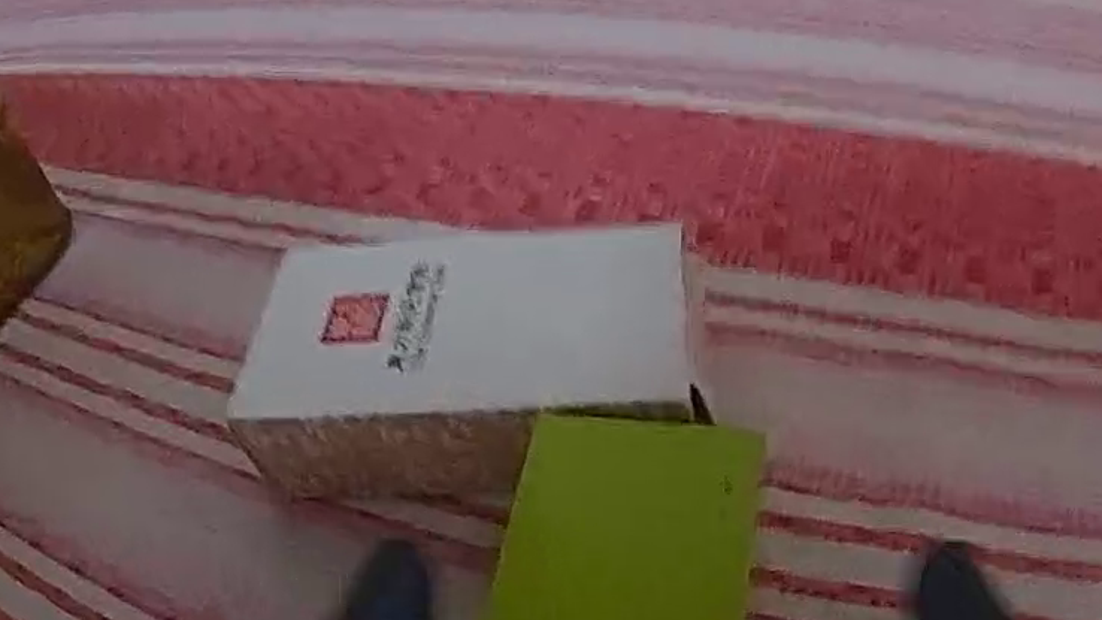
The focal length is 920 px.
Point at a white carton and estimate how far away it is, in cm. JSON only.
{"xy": [396, 371], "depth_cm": 14.0}
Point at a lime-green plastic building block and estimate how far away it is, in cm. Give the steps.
Location: (620, 586)
Opposite edges: (493, 581), (745, 607)
Span in pixels = √((745 - 493)² + (607 - 581)²) = 253 px
Real span ≈ 3.1 cm
Depth = focal length × real span / span in pixels = 920 × 3.1 / 253 = 11.3 cm
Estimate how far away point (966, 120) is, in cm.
21.2
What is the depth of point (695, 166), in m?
0.208
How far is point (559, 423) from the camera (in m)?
0.124
